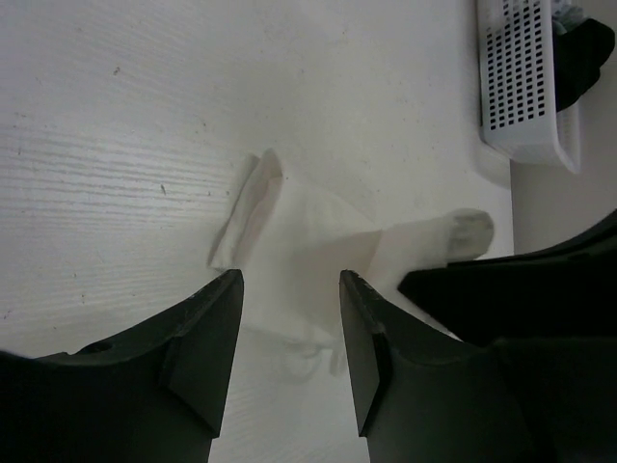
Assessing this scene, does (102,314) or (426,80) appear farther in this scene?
(426,80)

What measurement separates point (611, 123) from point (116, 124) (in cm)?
79.2

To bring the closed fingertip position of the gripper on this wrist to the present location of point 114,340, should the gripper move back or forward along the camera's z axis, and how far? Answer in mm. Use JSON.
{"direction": "back", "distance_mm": 70}

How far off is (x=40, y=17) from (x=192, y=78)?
0.077m

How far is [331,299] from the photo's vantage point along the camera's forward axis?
300 mm

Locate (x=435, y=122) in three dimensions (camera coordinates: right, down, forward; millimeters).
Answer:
(169, -145, 472)

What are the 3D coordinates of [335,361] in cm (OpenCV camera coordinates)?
(2.8, 10.3, 31.2)

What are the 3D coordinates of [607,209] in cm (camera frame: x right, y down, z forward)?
(53.2, -4.7, 64.5)

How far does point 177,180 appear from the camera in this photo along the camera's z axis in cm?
21.8

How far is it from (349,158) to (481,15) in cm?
45.3

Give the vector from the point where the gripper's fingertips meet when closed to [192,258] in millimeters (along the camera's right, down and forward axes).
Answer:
(-60, -4, 73)

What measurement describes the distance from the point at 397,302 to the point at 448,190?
33.9cm

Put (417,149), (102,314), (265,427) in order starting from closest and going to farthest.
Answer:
(102,314)
(265,427)
(417,149)

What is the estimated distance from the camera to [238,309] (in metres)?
0.147

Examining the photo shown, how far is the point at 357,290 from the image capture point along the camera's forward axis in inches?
4.53

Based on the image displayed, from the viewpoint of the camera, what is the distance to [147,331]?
0.086m

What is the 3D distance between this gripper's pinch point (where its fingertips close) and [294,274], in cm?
12.6

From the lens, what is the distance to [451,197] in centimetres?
49.8

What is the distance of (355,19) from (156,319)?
0.356 m

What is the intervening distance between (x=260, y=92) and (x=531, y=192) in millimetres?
658

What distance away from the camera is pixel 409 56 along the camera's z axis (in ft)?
1.409

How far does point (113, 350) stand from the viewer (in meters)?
0.072

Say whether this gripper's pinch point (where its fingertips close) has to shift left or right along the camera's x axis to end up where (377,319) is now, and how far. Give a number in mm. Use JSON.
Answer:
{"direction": "right", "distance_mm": 23}

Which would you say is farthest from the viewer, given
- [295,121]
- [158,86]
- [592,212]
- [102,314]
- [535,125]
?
[592,212]

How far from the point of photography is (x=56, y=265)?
0.172 meters

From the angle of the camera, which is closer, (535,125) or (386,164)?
(386,164)

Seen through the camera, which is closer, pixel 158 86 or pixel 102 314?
pixel 102 314
